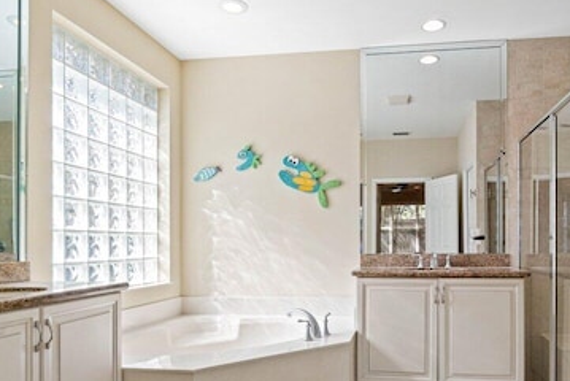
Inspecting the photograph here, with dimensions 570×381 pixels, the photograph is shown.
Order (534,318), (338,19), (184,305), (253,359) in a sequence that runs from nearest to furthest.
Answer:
(253,359)
(534,318)
(338,19)
(184,305)

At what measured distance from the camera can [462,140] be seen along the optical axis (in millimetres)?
3473

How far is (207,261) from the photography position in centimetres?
393

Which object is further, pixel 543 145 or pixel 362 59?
pixel 362 59

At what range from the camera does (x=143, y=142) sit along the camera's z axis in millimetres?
3767

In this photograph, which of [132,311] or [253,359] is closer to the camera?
[253,359]

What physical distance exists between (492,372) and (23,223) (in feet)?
9.21

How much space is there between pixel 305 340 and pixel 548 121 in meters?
1.93

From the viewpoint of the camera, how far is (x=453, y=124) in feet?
11.6

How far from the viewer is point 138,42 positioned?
11.8 ft

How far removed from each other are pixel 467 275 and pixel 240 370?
158cm

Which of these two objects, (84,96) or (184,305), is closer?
(84,96)

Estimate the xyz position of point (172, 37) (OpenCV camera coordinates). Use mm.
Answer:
(-786, -1088, 3733)

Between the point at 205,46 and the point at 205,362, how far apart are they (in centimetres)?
251

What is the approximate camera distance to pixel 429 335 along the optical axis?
2.92 metres

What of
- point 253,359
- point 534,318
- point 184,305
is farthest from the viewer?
point 184,305

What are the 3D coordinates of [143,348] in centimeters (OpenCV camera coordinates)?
(-86, 98, 295)

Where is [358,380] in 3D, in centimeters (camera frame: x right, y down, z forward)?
(49, 129, 302)

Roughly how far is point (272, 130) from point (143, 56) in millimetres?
1028

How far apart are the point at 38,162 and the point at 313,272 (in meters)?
1.95

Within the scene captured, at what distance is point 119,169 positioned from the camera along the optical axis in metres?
3.47

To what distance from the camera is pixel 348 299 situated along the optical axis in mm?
3586

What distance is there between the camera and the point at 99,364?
2.09 m
